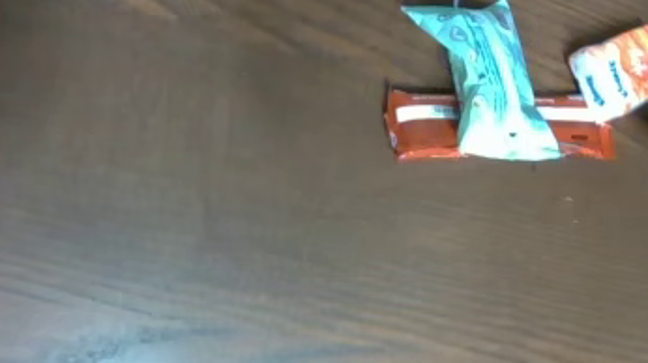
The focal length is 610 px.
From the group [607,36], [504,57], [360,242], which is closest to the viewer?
[504,57]

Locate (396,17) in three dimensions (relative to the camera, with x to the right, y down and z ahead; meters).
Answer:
(0.051, -0.112, 0.425)

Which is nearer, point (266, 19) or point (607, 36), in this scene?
point (266, 19)

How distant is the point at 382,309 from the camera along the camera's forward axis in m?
0.409

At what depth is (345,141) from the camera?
1.355 feet

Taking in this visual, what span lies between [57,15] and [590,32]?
361mm

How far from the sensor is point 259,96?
406 mm

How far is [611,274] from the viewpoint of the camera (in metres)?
0.438

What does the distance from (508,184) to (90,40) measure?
0.284 meters

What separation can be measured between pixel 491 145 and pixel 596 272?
152 mm

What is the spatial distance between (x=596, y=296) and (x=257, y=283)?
25.3cm

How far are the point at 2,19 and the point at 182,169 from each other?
0.415 feet

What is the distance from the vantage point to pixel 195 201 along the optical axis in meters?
0.395

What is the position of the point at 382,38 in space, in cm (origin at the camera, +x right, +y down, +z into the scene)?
(4.2, -9.7, 42.2)

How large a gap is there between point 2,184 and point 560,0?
39.0 centimetres

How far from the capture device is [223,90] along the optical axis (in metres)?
0.403

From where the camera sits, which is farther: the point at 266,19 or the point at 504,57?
the point at 266,19

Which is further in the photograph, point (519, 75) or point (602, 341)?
point (602, 341)

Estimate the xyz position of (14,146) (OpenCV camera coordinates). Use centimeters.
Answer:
(-17.4, -1.8, 38.3)

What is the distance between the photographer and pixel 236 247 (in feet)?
1.302

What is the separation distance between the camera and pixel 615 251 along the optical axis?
1.442ft

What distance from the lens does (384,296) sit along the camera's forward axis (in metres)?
0.409

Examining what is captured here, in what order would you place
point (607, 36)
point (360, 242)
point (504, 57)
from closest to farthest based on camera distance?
point (504, 57)
point (360, 242)
point (607, 36)
